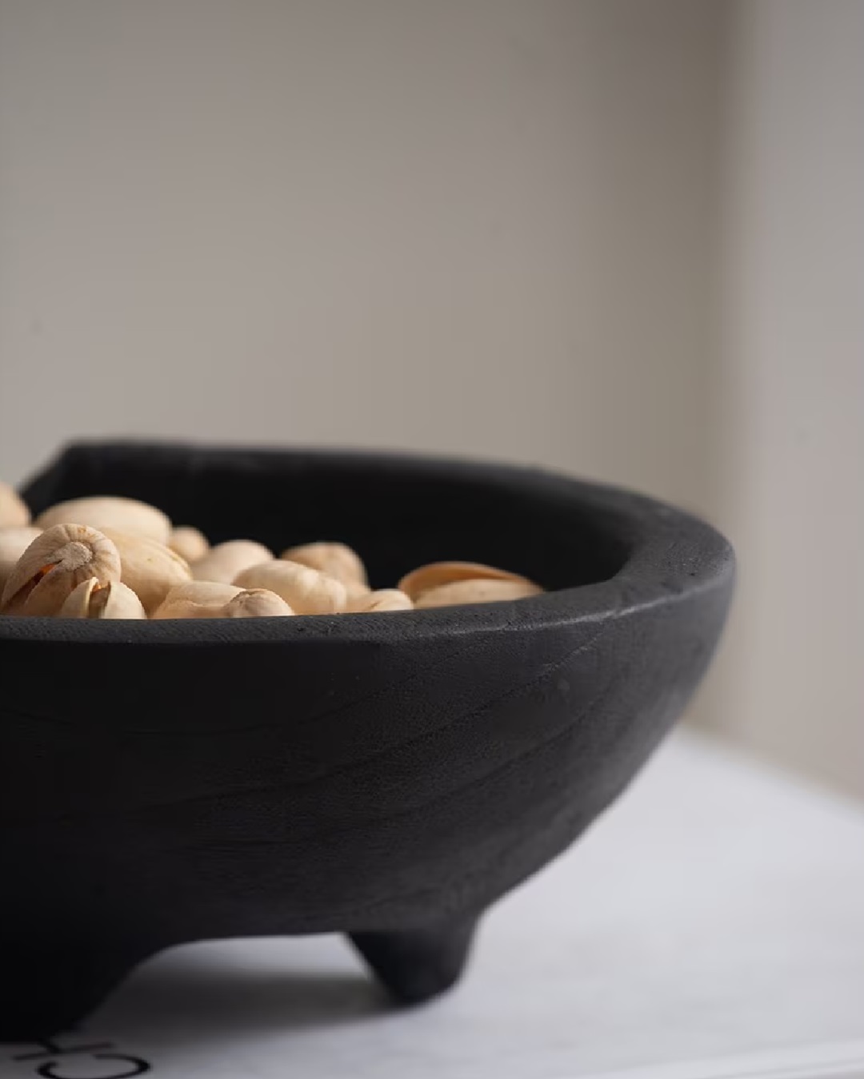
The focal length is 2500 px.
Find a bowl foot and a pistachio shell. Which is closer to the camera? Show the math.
Bowl foot: pixel (418, 958), depth: about 41.7 cm
Pistachio shell: pixel (219, 602), depth: about 37.4 cm
Comparison: 37.4 < 41.7
Answer: pistachio shell
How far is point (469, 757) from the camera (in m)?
0.362
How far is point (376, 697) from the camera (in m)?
0.350
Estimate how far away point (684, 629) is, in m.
0.382
